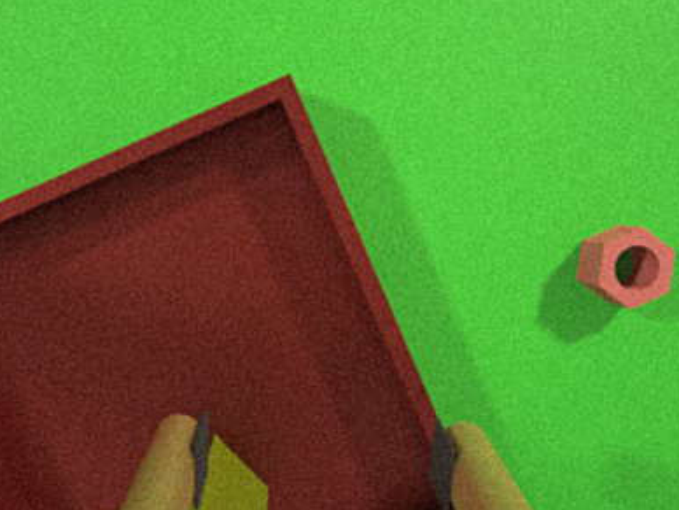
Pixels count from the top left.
Ignoring sideways offset, pixel <112, 286> is ahead of the fingertips along the approach axis by 5 cm.
Ignoring sideways offset, the nut is ahead of the fingertips along the approach axis by 5 cm.
Ignoring sideways offset, the tray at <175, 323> is ahead of the fingertips along the approach axis by 5 cm.
